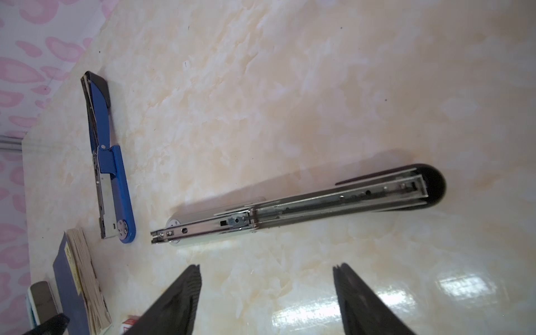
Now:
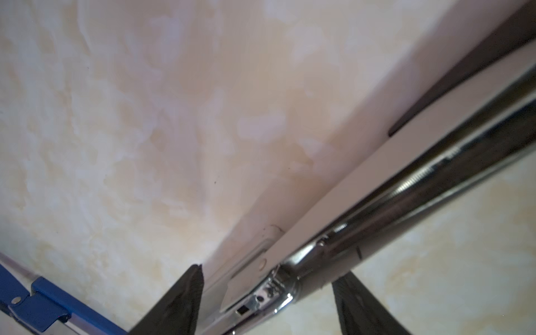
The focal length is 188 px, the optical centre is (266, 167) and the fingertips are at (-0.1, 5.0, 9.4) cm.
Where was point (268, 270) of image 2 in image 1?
[248, 206]
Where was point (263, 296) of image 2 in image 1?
[239, 220]
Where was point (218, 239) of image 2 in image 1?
[232, 187]
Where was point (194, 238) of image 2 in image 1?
[221, 179]
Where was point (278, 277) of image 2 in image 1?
[251, 214]
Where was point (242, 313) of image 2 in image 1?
[222, 225]
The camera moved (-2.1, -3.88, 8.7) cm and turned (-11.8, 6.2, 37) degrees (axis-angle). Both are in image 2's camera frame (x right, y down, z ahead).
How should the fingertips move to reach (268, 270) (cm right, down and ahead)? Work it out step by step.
Match in image 1: (248, 206)
Lens distortion: small
Corrected for the turn = (248, 206) rotated by (11.8, -6.2, -37) degrees = (244, 179)
Parallax in y = 179 - 270 = -91 px
Pixels from centre = 179 - 167 = 12 px
Depth = (focal length * move down - pixels from centre * move ahead) / parallax = (188 * (-3.88) - 12 * 8.7) / (-91) = (-729.44 - 104.4) / (-91) = -833.84 / (-91) = 9.2 cm
Right of the camera ~ 0.1 cm
Down from the camera ~ 4.7 cm
From the fingertips = (right, down, depth) - fingertips = (0.1, 4.7, 9.2) - (-0.1, 5.0, 9.4) = (0.2, -0.3, -0.2) cm
Would closing now pinch that exact spot? yes
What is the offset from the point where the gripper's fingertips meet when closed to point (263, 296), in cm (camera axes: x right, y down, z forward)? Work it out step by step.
Match in image 1: (239, 220)
Lens distortion: small
Corrected for the turn = (239, 220) rotated by (11.8, -6.2, -37) degrees = (245, 194)
Parallax in y = 194 - 296 = -102 px
Pixels from centre = 194 - 167 = 27 px
Depth = (focal length * move down - pixels from centre * move ahead) / parallax = (188 * (-3.88) - 27 * 8.7) / (-102) = (-729.44 - 234.9) / (-102) = -964.34 / (-102) = 9.5 cm
Right of the camera ~ -0.1 cm
Down from the camera ~ 6.1 cm
From the fingertips = (right, down, depth) - fingertips = (-0.1, 6.1, 9.5) - (-0.1, 5.0, 9.4) = (0.0, 1.1, 0.1) cm
Would closing now pinch that exact spot? yes
